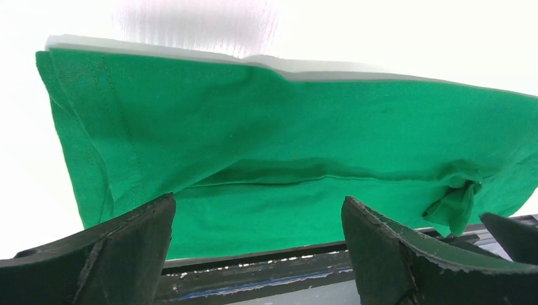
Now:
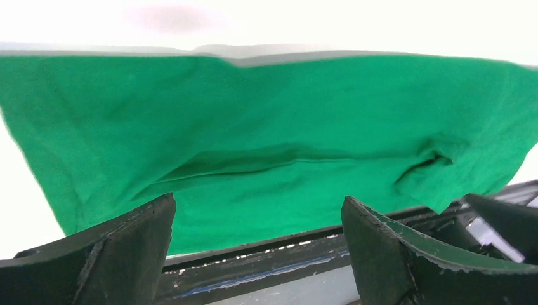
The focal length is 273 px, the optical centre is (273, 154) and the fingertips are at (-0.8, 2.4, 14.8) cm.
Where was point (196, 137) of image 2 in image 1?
[238, 145]
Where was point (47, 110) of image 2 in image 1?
[99, 107]
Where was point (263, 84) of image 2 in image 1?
[308, 99]
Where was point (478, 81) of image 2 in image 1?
[507, 113]
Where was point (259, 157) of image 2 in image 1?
[291, 169]
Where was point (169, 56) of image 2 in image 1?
[224, 63]
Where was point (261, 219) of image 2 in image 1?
[274, 230]
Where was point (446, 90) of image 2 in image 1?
[476, 119]
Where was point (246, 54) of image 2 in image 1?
[295, 69]
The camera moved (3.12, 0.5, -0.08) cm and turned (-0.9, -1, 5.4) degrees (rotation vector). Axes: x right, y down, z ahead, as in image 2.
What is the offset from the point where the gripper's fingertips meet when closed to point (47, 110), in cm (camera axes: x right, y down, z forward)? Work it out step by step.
In image 1: (99, 107)
Lens distortion: small
Without the rotation = (99, 107) rotated by (0.9, 1, -5.4) degrees = (101, 119)
Shift in x = 101 − 47 = 54 px
Pixels from centre = 101 − 273 = -172 px
Depth = (focal length × move right − pixels from centre × move ahead) / shift = (273 × 3.12 − (-172) × (-0.08)) / 54 = (851.76 − 13.76) / 54 = 838 / 54 = 15.5 cm
Right of the camera ≈ -13.0 cm
Down from the camera ≈ -2.5 cm
Offset = (right, down, depth) − fingertips = (-13.0, -2.5, 15.5) − (-0.8, 2.4, 14.8) = (-12.2, -4.9, 0.7) cm
Is that point where the fingertips would close? no
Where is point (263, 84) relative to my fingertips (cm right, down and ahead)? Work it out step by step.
In image 1: (308, 99)
Lens distortion: small
Without the rotation = (308, 99) rotated by (0.9, 1, -5.4) degrees = (307, 91)
Shift in x = 307 − 263 = 44 px
Pixels from centre = 307 − 273 = 34 px
Depth = (focal length × move right − pixels from centre × move ahead) / shift = (273 × 3.12 − 34 × (-0.08)) / 44 = (851.76 − (-2.72)) / 44 = 854.48 / 44 = 19.4 cm
Right of the camera = (x − centre x) × depth / focal length = (263 − 273) × 19.4 / 273 = -0.7 cm
Down from the camera = (y − centre y) × depth / focal length = (84 − 154) × 19.4 / 273 = -5.0 cm
Offset = (right, down, depth) − fingertips = (-0.7, -5.0, 19.4) − (-0.8, 2.4, 14.8) = (0.1, -7.4, 4.6) cm
Is that point where the fingertips would close? no
